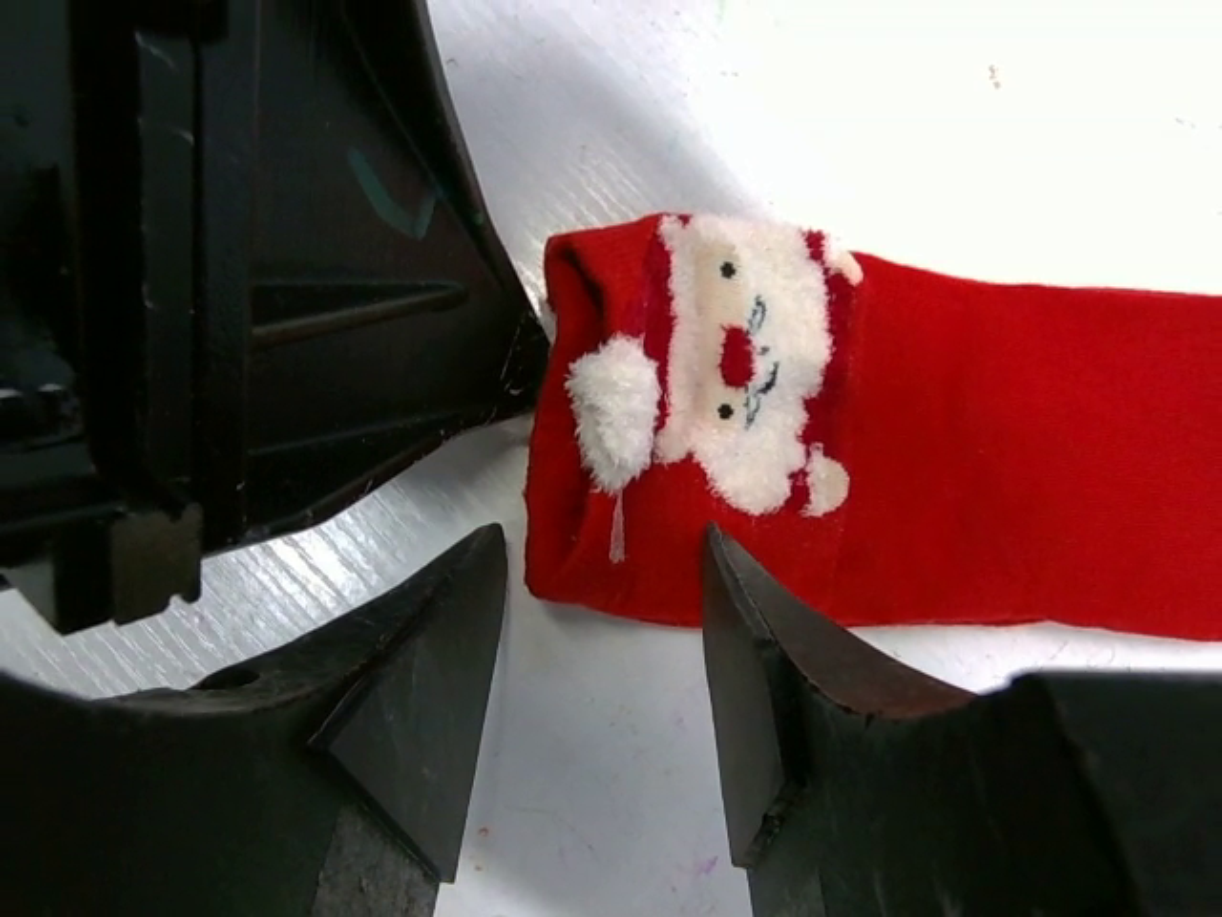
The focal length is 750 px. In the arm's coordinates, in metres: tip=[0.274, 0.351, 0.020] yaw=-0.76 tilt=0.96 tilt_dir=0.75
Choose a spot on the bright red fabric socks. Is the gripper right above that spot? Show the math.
Bright red fabric socks: pixel (993, 440)
Where the gripper would land: (599, 547)
Gap right in the image ~ 0.084 m
Gap up in the image ~ 0.022 m
Image right, in the arm's axes = (cos(yaw), sin(yaw)) = (cos(-0.76), sin(-0.76)) = (0.725, -0.689)
Image up, in the arm's axes = (-sin(yaw), cos(yaw)) = (0.689, 0.725)
Move = gap right * image right + gap up * image up = 0.084 * (0.725, -0.689) + 0.022 * (0.689, 0.725) = (0.076, -0.042) m
Target = tip + move = (0.274, 0.351) + (0.076, -0.042) = (0.350, 0.309) m
Length of the move = sqrt(0.076**2 + (-0.042)**2) = 0.087 m
Lined up (within 0.02 m)? 0.087 >= 0.02, so no
